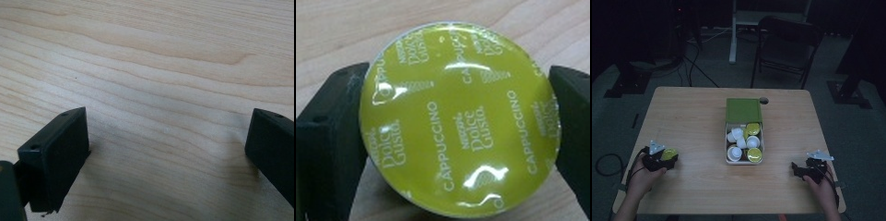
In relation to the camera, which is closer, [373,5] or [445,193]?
[445,193]

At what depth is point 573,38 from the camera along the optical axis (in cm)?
15.2

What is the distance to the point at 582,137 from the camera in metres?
0.08

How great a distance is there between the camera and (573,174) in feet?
0.29

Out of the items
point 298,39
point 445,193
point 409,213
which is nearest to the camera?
point 445,193

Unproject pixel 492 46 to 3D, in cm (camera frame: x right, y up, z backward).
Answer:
(1.2, 1.6, -8.6)

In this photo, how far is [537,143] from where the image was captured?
0.08 metres

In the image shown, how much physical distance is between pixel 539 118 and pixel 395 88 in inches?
1.40

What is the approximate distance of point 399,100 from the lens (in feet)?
0.27

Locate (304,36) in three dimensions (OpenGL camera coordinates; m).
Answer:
(-0.061, 0.032, -0.145)

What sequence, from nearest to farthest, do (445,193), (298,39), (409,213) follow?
(445,193), (409,213), (298,39)

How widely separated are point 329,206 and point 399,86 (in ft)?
0.10

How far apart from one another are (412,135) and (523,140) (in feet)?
0.09

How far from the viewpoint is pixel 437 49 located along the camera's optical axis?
0.09 m

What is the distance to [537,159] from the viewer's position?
8.1cm

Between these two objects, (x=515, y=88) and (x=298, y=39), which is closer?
(x=515, y=88)

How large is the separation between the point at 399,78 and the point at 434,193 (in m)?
0.03

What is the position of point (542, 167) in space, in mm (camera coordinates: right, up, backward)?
(23, -13, -81)

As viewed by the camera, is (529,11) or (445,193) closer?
(445,193)

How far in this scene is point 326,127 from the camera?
0.07 metres

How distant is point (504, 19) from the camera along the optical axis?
0.507 feet

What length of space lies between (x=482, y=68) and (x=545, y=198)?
63 millimetres
